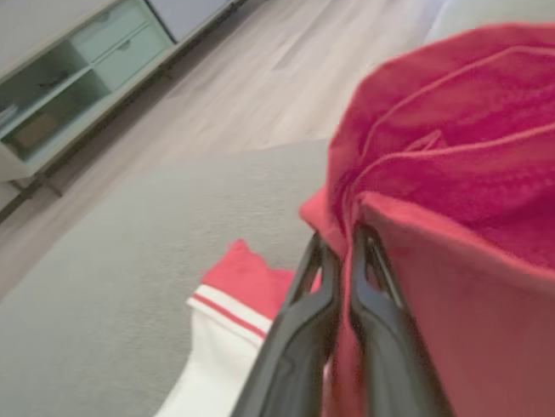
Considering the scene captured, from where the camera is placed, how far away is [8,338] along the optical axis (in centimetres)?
43.3

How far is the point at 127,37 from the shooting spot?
212.2 centimetres

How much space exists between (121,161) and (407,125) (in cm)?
192.2

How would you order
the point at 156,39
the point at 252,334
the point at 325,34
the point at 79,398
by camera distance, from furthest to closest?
1. the point at 156,39
2. the point at 325,34
3. the point at 79,398
4. the point at 252,334

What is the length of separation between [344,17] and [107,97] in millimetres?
1163

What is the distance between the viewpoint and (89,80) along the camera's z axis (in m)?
2.063

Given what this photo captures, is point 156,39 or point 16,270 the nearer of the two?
point 16,270

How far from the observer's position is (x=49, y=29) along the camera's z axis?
2.170 metres

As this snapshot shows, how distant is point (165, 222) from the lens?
43.0 cm

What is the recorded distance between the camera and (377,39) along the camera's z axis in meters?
1.489

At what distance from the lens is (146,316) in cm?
32.6

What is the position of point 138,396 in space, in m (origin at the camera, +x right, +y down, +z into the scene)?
(-0.084, 0.115, 0.271)

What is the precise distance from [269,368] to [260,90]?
1.697 meters

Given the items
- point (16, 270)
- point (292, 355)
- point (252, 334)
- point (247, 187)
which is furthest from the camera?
point (16, 270)

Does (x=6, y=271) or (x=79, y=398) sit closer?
(x=79, y=398)

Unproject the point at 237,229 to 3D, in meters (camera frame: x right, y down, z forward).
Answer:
(-0.031, 0.017, 0.348)

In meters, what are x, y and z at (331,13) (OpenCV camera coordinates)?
(0.257, -0.941, 1.985)

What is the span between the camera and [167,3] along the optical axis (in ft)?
7.435

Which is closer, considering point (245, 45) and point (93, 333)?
point (93, 333)

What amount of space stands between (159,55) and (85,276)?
2050mm

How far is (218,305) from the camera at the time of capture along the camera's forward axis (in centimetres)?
24.8

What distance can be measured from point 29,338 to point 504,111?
0.436 m

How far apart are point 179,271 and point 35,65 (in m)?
2.000
